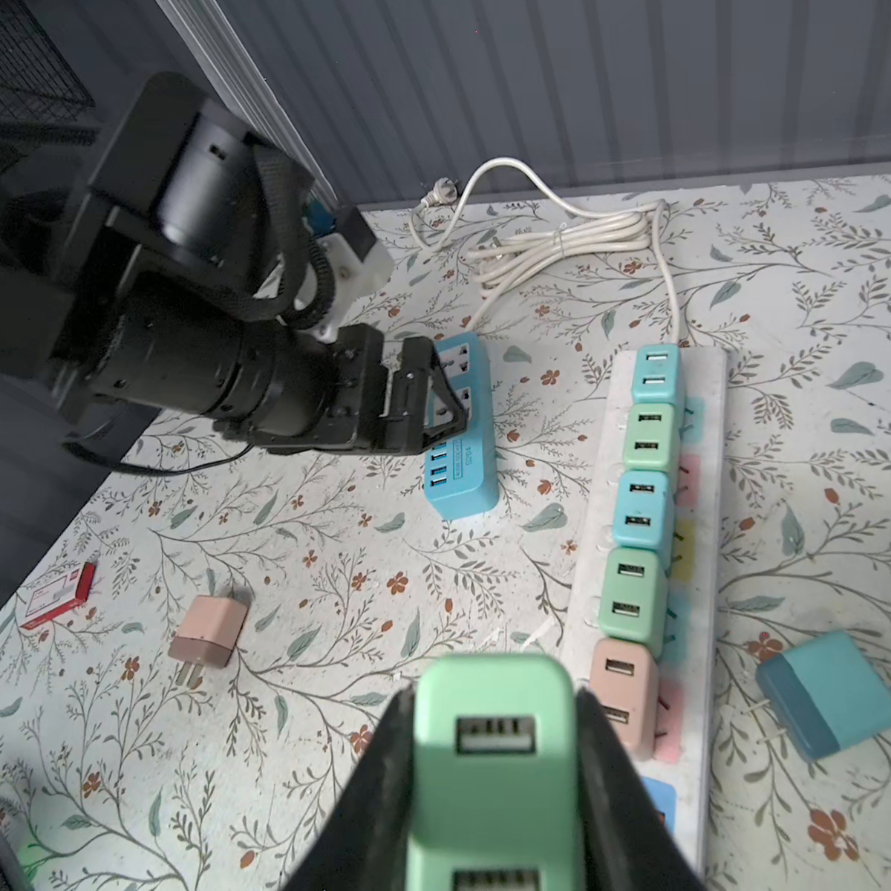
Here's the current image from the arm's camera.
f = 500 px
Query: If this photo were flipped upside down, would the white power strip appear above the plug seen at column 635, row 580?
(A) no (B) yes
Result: (B) yes
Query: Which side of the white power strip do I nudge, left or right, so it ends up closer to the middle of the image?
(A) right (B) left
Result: (A) right
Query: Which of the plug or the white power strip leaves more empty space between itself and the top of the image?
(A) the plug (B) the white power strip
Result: (B) the white power strip
